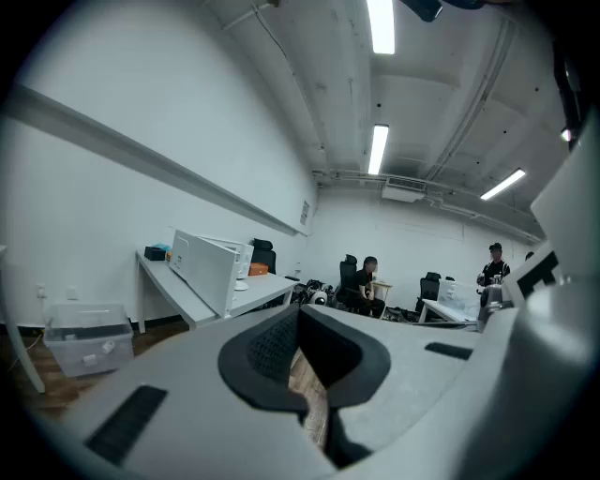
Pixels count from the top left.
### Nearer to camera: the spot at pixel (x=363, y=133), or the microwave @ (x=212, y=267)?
Pretty sure it's the microwave @ (x=212, y=267).

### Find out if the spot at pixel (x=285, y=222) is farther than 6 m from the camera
no

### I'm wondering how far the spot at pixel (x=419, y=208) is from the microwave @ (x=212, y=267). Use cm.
Close to 453.4 cm.

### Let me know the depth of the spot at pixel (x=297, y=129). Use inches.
About 84.7 in from the camera.

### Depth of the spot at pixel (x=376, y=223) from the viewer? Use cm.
343.1 cm or so.

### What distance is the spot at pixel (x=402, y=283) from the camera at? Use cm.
296.8 cm.

